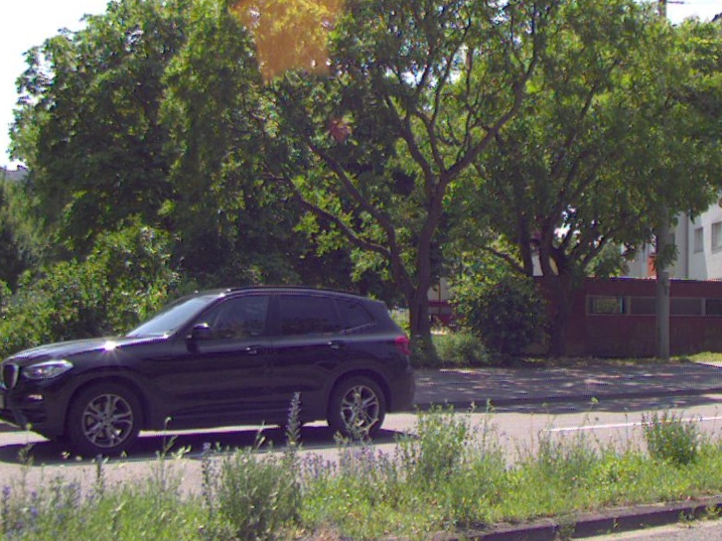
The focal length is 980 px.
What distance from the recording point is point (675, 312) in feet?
96.5

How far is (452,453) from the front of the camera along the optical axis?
5.95m

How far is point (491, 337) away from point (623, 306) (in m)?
7.75

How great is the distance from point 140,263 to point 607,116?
34.4 ft

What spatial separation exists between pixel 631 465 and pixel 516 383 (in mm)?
9534

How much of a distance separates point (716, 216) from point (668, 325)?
63.3 feet

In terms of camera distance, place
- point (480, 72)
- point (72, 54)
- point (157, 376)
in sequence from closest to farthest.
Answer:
point (157, 376) < point (480, 72) < point (72, 54)

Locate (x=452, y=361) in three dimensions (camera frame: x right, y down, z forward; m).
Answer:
(1.09, 1.06, 11.71)

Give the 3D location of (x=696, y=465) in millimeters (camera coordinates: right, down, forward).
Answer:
(2513, 1401, 7335)

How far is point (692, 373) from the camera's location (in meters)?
19.7

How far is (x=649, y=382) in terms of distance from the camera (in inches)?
690

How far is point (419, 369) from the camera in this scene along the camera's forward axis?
1142cm

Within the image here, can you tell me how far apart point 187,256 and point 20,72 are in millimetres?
14840

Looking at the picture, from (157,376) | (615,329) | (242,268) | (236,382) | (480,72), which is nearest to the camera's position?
(157,376)

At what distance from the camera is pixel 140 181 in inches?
1221

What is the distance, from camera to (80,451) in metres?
9.31

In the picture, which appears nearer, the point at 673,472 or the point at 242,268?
the point at 673,472

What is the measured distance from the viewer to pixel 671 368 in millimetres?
20638

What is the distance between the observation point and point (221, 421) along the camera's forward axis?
398 inches

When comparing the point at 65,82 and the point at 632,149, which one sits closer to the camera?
the point at 632,149

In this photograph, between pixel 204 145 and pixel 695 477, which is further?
pixel 204 145

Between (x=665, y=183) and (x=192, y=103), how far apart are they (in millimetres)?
11213

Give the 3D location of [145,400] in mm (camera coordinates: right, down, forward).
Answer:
(-2206, 1276, 9957)
